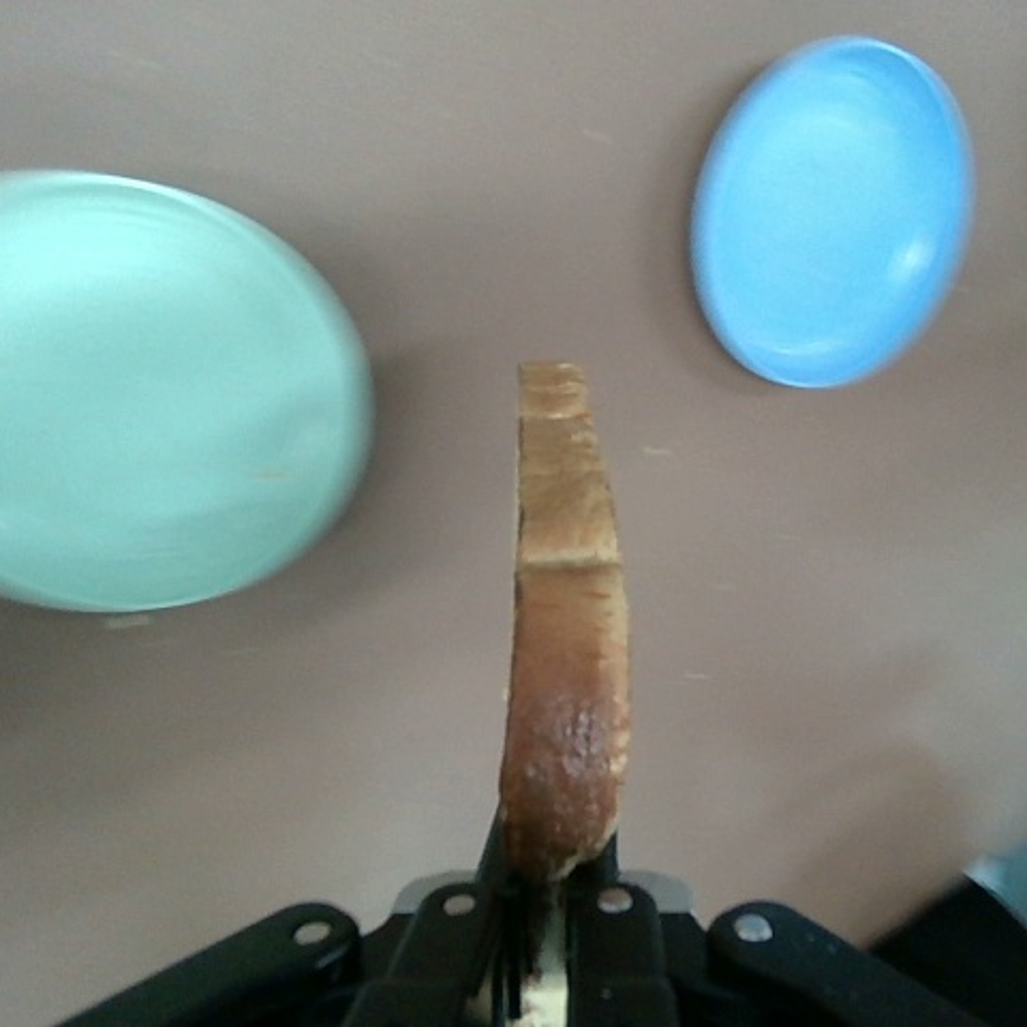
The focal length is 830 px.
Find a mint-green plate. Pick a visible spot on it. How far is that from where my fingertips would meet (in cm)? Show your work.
Where the fingertips would meet: pixel (556, 836), depth ≈ 16.4 cm
Mint-green plate: pixel (146, 384), depth ≈ 39.1 cm
Forward = object depth - fingertip depth = 39.1 - 16.4 = 22.7 cm
Right of the fingertips ≈ -20.9 cm
Down from the fingertips ≈ -12.8 cm
Straight-line distance = √(forward² + right² + down²) = √(22.7² + (-20.9)² + (-12.8)²) = 33.4 cm
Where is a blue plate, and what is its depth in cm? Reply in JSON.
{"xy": [831, 212], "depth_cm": 50.0}
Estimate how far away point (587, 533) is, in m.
0.137
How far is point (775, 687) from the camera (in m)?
0.664
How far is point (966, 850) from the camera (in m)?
0.893
